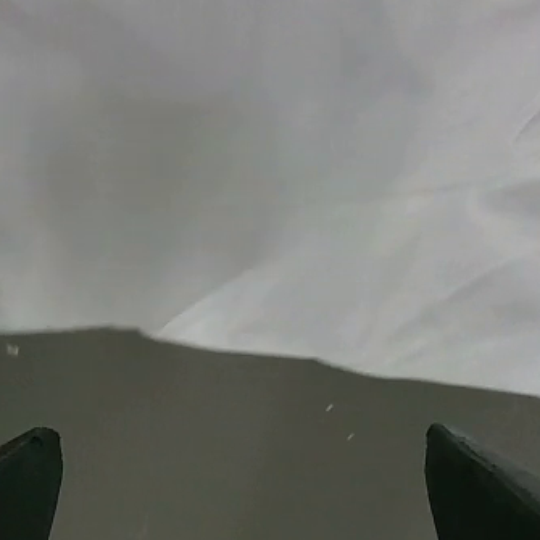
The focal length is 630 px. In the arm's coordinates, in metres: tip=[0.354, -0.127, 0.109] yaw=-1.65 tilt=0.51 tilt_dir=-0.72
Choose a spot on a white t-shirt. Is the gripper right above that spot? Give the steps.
White t-shirt: at (365, 173)
Spot straight below the gripper: (162, 305)
Gap right in the image: about 0.075 m
Gap up in the image: about 0.042 m
Image right, in the arm's axes = (cos(yaw), sin(yaw)) = (cos(-1.65), sin(-1.65)) = (-0.079, -0.997)
Image up, in the arm's axes = (-sin(yaw), cos(yaw)) = (0.997, -0.079)
Move = gap right * image right + gap up * image up = 0.075 * (-0.079, -0.997) + 0.042 * (0.997, -0.079) = (0.036, -0.078) m
Target = tip + move = (0.354, -0.127) + (0.036, -0.078) = (0.390, -0.205) m
Length of the move = sqrt(0.036^2 + (-0.078)^2) = 0.086 m
Lined up (within 0.02 m)? 0.086 >= 0.02, so no
